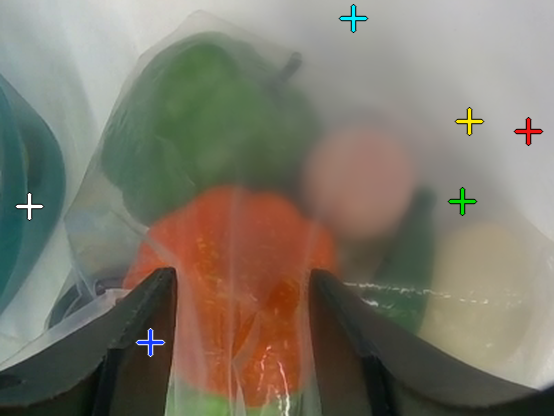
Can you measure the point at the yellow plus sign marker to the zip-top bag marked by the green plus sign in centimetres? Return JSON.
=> {"answer_cm": 3.6}
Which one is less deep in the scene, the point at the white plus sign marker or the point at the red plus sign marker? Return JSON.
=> {"answer": "point at the red plus sign marker"}
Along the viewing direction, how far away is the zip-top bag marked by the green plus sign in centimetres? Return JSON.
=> {"answer_cm": 24.5}
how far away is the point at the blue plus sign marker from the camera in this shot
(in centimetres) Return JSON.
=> {"answer_cm": 10.8}
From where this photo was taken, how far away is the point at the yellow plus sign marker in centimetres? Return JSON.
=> {"answer_cm": 24.7}
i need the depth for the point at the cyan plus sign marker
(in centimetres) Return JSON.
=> {"answer_cm": 26.4}
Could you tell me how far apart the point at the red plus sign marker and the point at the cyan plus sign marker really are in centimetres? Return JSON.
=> {"answer_cm": 9.6}
